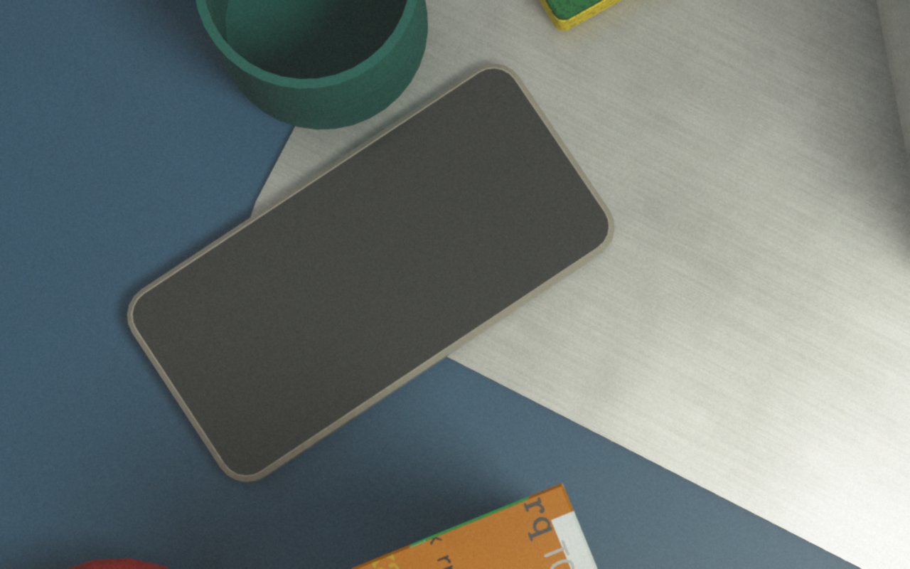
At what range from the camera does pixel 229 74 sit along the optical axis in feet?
3.478

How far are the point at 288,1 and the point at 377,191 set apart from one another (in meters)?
0.072

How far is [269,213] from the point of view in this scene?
3.464 feet

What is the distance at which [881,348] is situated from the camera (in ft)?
3.458

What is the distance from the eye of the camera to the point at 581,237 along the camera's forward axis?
3.452 ft

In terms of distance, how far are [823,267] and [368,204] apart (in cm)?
15.2

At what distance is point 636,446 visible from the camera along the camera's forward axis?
1.052 meters

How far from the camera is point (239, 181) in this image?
3.506 feet

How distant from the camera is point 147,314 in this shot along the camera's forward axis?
1.053 metres

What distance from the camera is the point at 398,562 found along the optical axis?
0.852 metres

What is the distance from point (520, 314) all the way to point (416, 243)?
0.042 meters

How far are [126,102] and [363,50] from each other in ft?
0.269

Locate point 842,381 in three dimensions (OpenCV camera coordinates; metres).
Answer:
(0.128, 0.032, 1.053)

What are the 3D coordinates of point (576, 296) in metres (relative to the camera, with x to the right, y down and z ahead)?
(0.040, 0.004, 1.058)

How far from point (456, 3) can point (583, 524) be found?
0.179m

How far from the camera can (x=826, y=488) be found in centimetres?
104.9

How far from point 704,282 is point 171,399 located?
0.594 ft

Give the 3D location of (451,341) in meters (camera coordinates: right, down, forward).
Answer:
(-0.001, 0.019, 1.049)
